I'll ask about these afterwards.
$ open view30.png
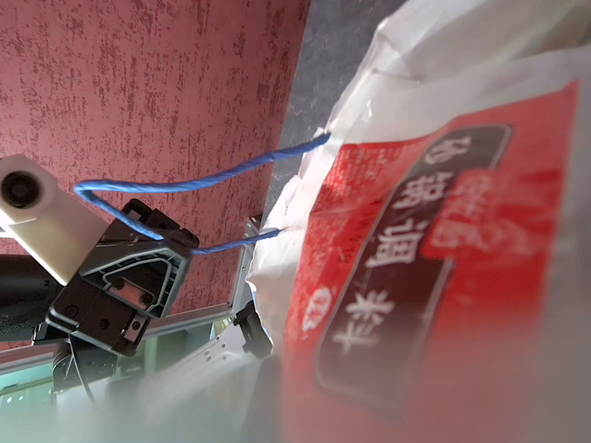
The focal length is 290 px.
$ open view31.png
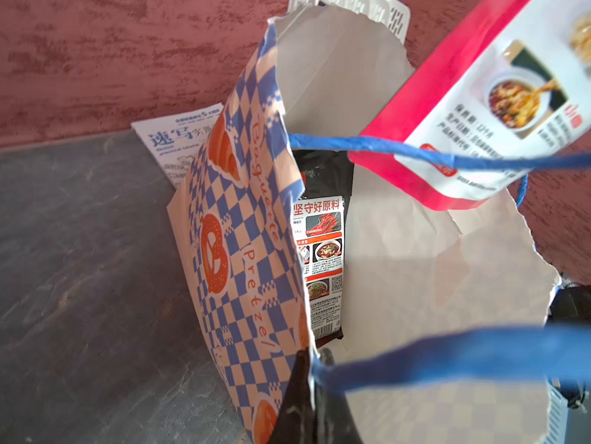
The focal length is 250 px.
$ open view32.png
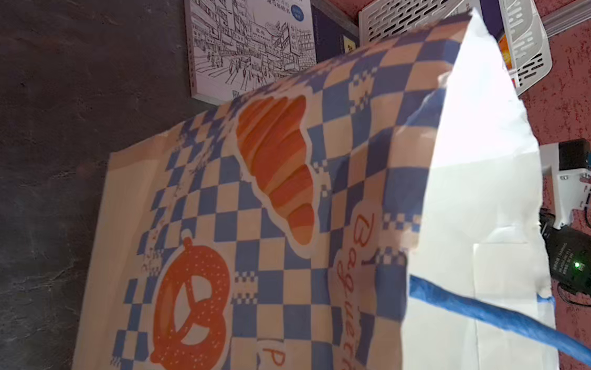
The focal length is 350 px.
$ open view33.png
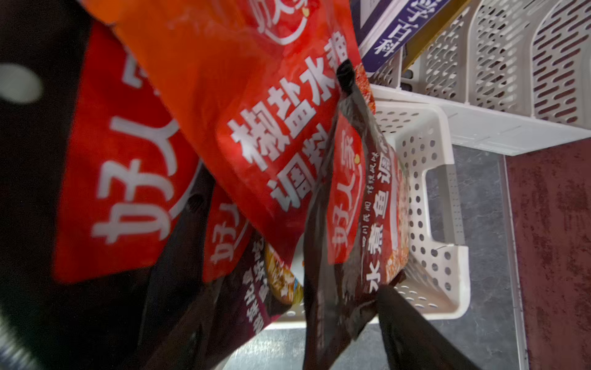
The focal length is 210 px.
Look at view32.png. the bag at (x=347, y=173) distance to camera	11 cm
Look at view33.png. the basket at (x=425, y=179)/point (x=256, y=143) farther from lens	The basket at (x=425, y=179)
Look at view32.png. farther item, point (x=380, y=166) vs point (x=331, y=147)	Point (x=331, y=147)
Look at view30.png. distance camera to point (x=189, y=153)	62 cm
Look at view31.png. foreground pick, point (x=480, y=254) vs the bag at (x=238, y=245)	The bag at (x=238, y=245)
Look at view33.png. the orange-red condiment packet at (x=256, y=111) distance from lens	11 cm
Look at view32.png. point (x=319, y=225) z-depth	12 cm
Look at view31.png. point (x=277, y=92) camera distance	10 cm
